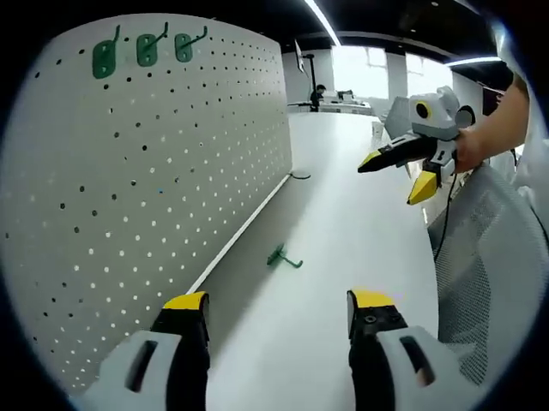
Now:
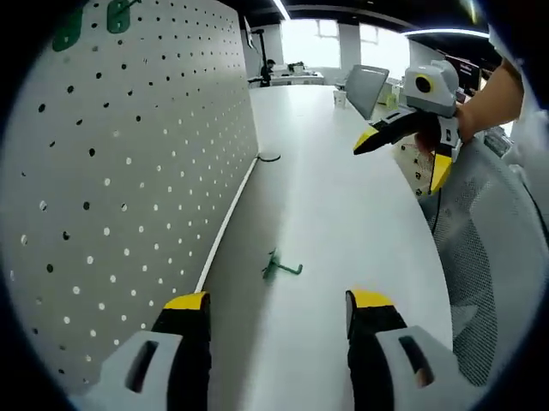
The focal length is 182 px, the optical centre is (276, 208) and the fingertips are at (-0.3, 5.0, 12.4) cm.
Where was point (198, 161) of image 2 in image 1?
[226, 171]
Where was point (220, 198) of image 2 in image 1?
[242, 206]
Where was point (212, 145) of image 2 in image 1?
[241, 160]
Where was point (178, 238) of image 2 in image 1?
[190, 235]
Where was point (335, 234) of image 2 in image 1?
[340, 241]
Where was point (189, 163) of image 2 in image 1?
[217, 171]
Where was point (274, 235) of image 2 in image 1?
[286, 233]
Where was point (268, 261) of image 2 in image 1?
[274, 251]
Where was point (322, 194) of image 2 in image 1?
[338, 209]
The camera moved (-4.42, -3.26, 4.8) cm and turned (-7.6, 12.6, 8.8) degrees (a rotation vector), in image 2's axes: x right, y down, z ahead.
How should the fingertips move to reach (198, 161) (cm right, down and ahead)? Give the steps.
Match in image 1: (226, 171)
Lens distortion: too large to triangulate
Estimated depth ~ 20.3 cm
Right of the camera ~ -9.6 cm
Down from the camera ~ -5.8 cm
From the fingertips = (right, down, depth) - fingertips = (-9.6, -5.8, 20.3) - (-0.3, 5.0, 12.4) = (-9.3, -10.8, 7.9) cm
Would the fingertips close on that exact spot? no
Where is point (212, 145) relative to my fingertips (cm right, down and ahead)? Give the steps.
Match in image 1: (241, 160)
Lens distortion: too large to triangulate
Estimated depth ~ 22.9 cm
Right of the camera ~ -8.9 cm
Down from the camera ~ -8.8 cm
From the fingertips = (right, down, depth) - fingertips = (-8.9, -8.8, 22.9) - (-0.3, 5.0, 12.4) = (-8.6, -13.8, 10.5) cm
Would the fingertips close on that exact spot? no
